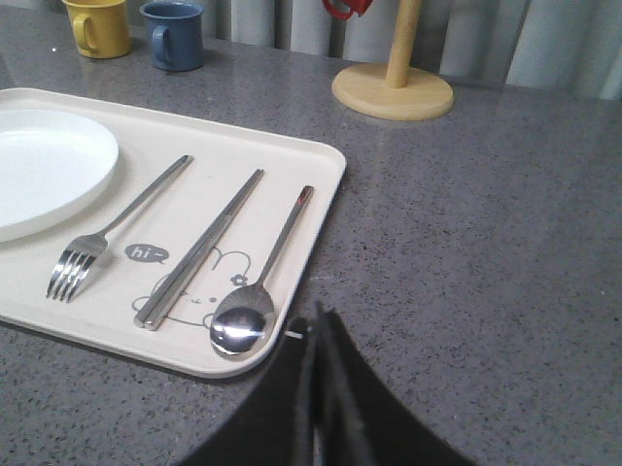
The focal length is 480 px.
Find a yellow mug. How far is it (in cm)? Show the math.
Pixel: (100, 26)
Opposite edges: (73, 29), (128, 29)
Apparent size = 128 - 73 = 55 px
True size ≈ 6.9 cm
Depth = focal length × true size / apparent size = 480 × 6.9 / 55 = 60.2 cm
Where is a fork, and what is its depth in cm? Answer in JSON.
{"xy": [72, 267], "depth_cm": 31.1}
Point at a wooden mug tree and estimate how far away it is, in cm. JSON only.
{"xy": [394, 91], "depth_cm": 57.4}
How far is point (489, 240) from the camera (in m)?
0.380
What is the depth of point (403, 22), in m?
0.544
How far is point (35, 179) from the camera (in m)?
0.396
